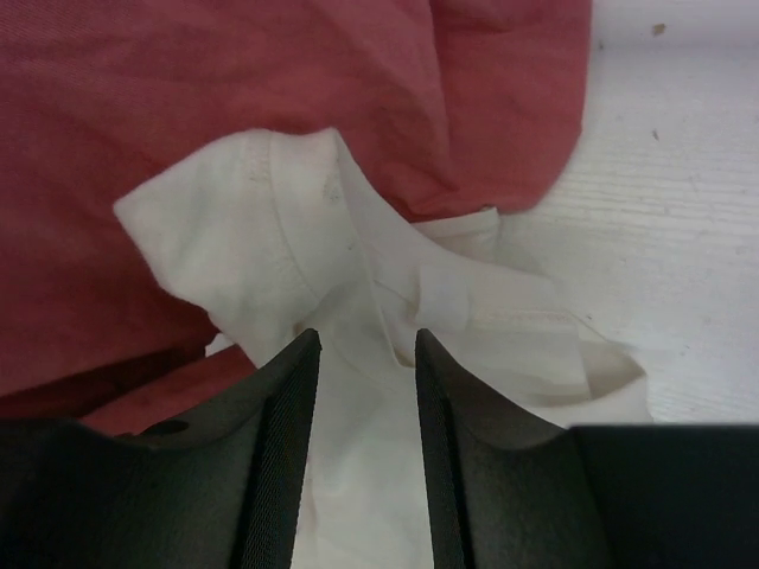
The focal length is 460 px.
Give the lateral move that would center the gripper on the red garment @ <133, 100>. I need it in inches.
left 2.4 inches

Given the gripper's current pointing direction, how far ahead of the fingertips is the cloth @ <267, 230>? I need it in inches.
1.3 inches

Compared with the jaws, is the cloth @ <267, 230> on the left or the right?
left

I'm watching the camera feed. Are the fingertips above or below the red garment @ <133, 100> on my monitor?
below

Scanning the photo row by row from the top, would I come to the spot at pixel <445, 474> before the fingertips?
no

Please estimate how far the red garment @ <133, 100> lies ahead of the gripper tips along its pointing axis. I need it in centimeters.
4.3 centimeters

